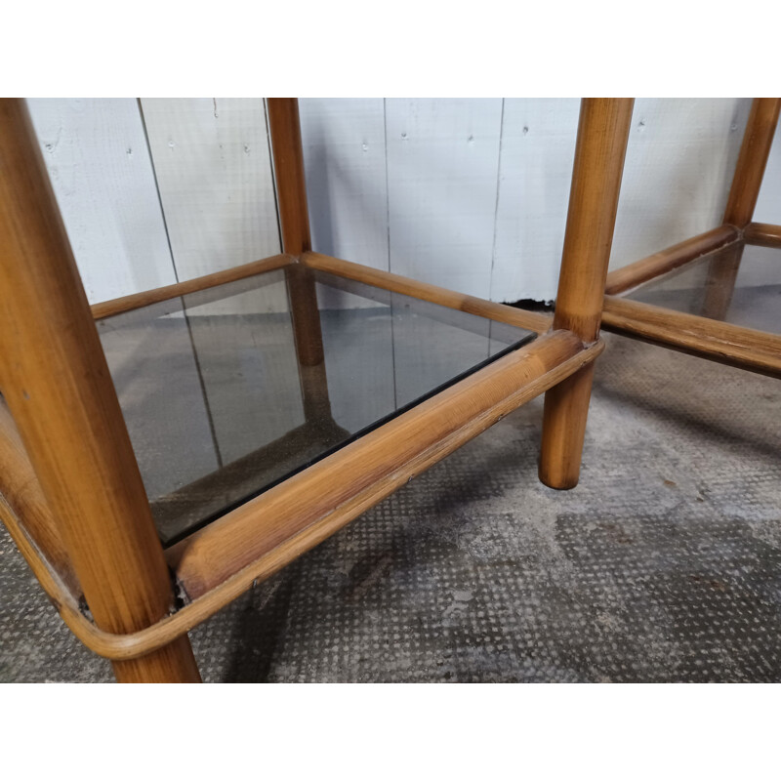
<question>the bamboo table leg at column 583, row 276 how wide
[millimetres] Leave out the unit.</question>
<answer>33</answer>
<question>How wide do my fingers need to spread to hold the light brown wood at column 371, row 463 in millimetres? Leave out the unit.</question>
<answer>39</answer>
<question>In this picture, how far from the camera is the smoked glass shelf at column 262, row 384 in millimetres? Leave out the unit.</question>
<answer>654</answer>
